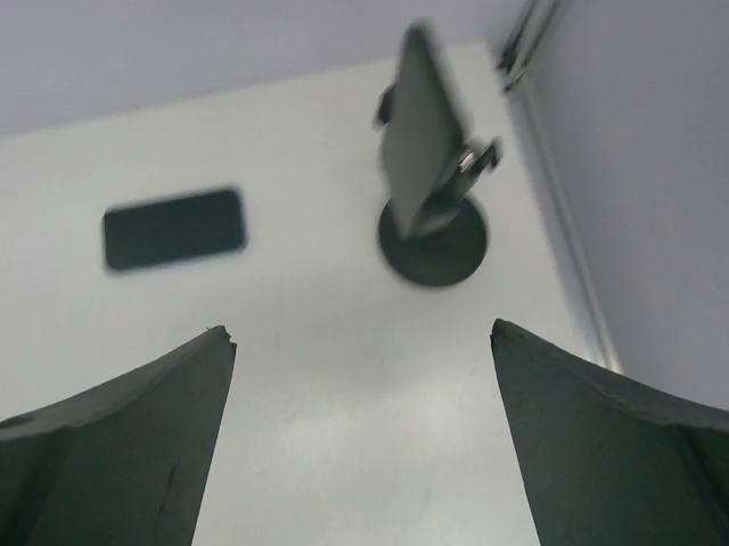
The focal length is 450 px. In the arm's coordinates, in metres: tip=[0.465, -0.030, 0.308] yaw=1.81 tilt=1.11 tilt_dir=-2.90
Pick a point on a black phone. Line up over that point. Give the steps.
Black phone: pixel (203, 224)
Where the gripper would land: (366, 363)
Offset right in the picture ≈ -0.169 m
Offset up in the picture ≈ 0.141 m
Picture right, in the arm's axes = (cos(yaw), sin(yaw)) = (cos(1.81), sin(1.81)) = (-0.237, 0.972)
Picture up, in the arm's axes = (-sin(yaw), cos(yaw)) = (-0.972, -0.237)
Move = offset right × picture right + offset up × picture up = -0.169 × (-0.237, 0.972) + 0.141 × (-0.972, -0.237) = (-0.097, -0.198) m
Target = tip + move = (0.465, -0.030) + (-0.097, -0.198) = (0.368, -0.228) m
Distance to move = √((-0.097)² + (-0.198)²) = 0.220 m
Lined up to begin with (within 0.02 m)? 0.220 ≥ 0.02, so no
